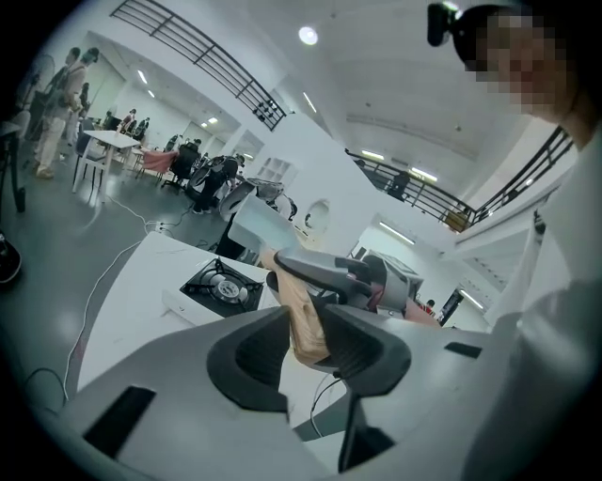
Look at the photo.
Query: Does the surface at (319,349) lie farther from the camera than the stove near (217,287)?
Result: no
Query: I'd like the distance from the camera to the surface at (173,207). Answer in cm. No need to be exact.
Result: approx. 201 centimeters
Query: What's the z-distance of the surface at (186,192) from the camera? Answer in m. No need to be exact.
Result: approx. 2.56 meters
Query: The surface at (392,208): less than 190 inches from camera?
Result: yes
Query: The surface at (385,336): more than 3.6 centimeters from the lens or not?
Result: yes
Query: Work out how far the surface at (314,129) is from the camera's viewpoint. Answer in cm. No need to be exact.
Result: approx. 281 centimeters
